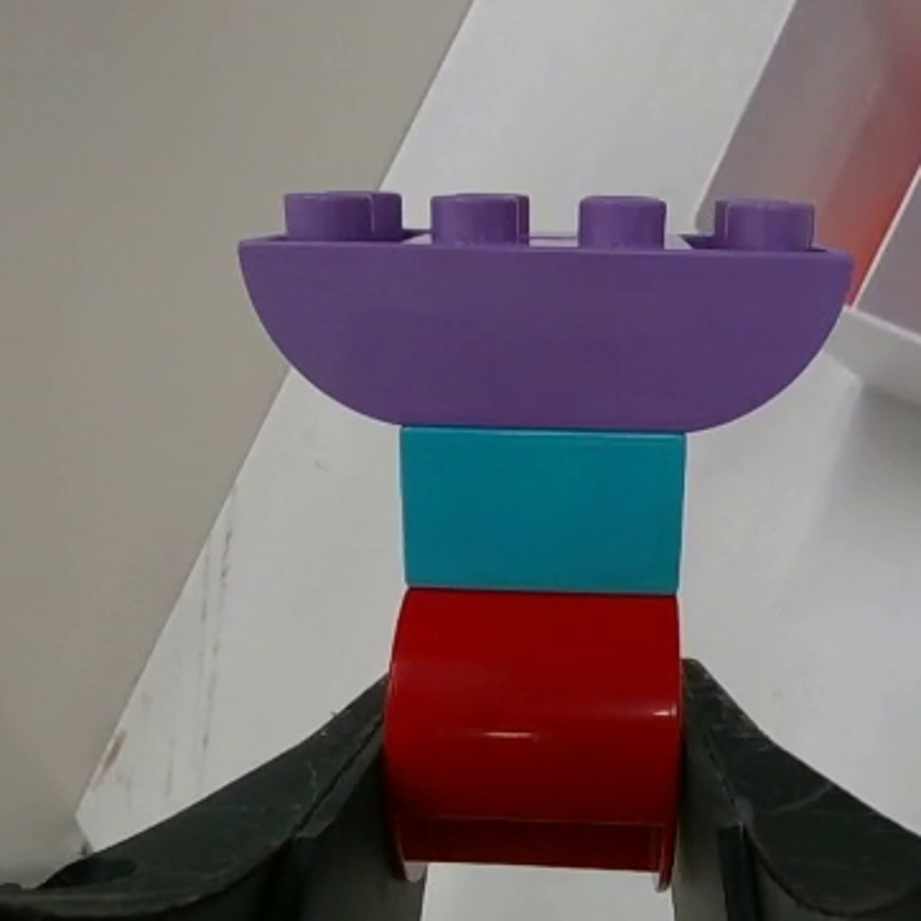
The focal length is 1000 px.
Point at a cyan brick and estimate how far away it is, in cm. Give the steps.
Location: (540, 507)
Opposite edges: (403, 507), (683, 515)
Span in pixels = √((683 - 403)² + (515 - 507)²) = 280 px
True span ≈ 3.2 cm
Distance from the camera = focal length · true span / span in pixels = 1000 · 3.2 / 280 = 11.4 cm
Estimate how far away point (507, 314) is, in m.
0.104
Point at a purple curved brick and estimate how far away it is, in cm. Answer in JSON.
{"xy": [538, 329], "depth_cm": 10.4}
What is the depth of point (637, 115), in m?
0.477
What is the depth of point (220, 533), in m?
0.607
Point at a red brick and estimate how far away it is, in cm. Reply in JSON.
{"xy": [535, 711], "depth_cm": 10.8}
